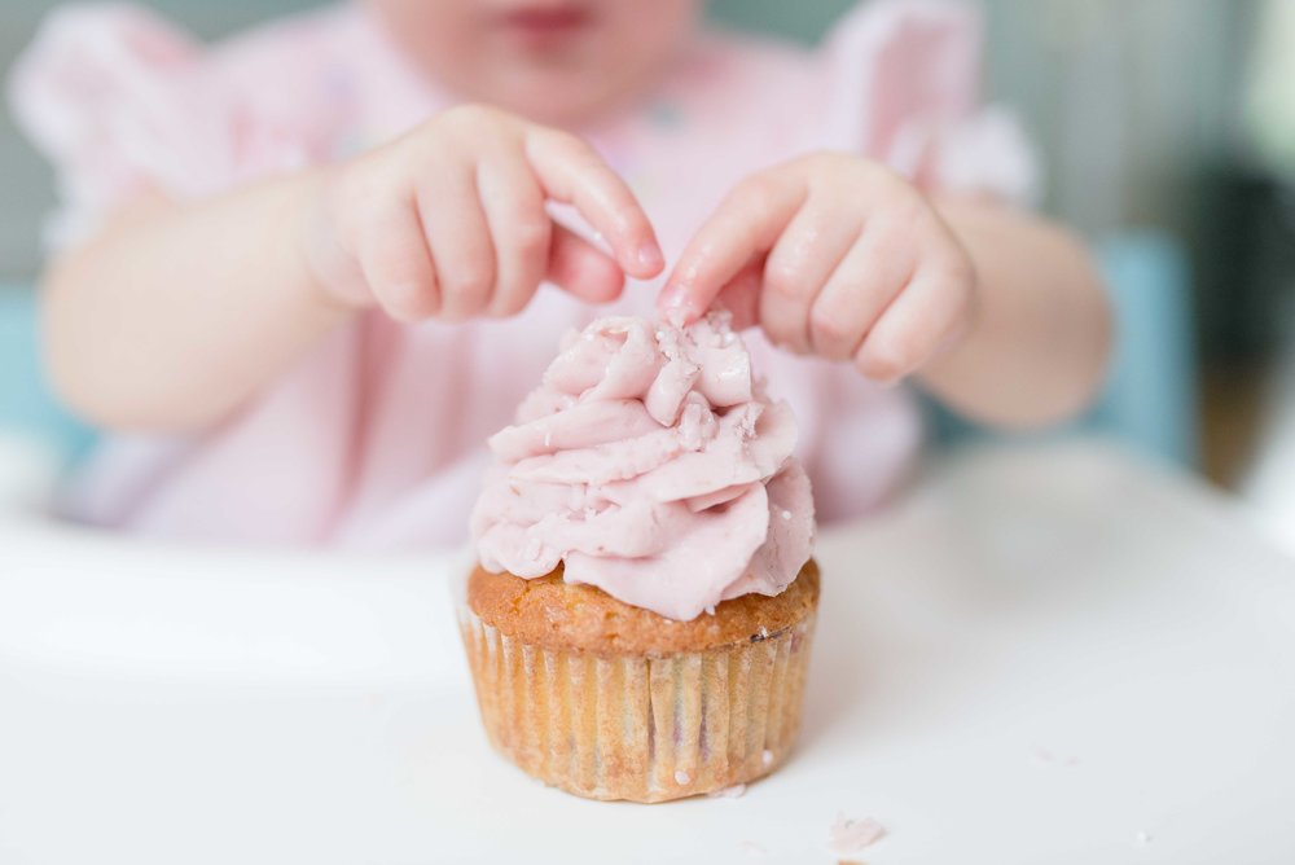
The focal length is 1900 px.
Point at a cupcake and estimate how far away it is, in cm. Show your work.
Location: (644, 570)
Edge pixels: (632, 799), (655, 325)
Size in pixels = √((655 - 632)² + (799 - 325)²) = 475 px
Physical size ≈ 8.8 cm
Depth = focal length · physical size / size in pixels = 1900 · 8.8 / 475 = 35.2 cm
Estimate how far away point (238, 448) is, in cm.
50.4
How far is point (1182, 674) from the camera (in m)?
0.403
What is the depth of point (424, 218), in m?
0.372
